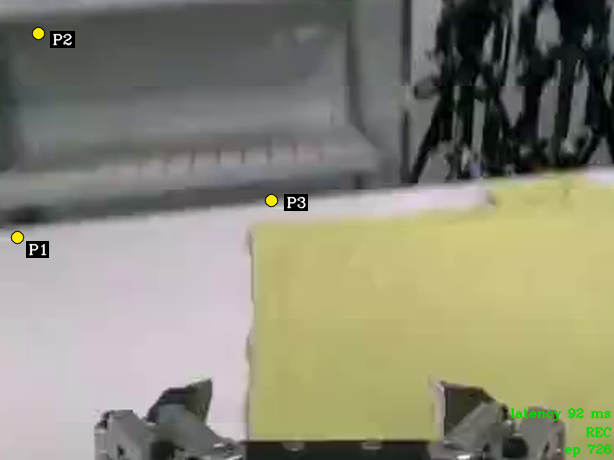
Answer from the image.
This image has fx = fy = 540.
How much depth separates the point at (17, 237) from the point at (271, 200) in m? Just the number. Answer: 0.87
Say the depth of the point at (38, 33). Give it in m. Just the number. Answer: 1.34
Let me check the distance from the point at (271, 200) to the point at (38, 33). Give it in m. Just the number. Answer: 0.73
